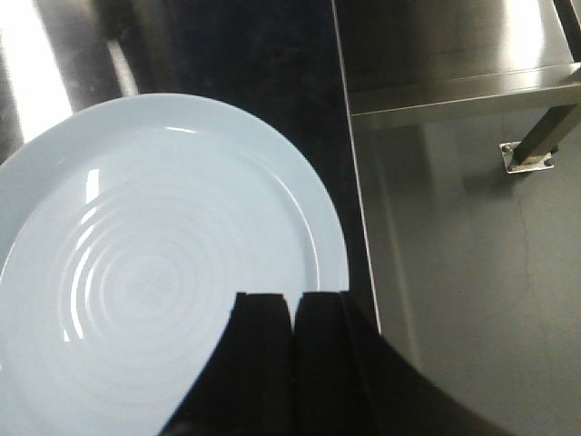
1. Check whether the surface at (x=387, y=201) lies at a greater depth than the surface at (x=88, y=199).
yes
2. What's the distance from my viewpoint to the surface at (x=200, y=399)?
approximately 7.2 cm
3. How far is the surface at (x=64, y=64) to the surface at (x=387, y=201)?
approximately 85.9 cm
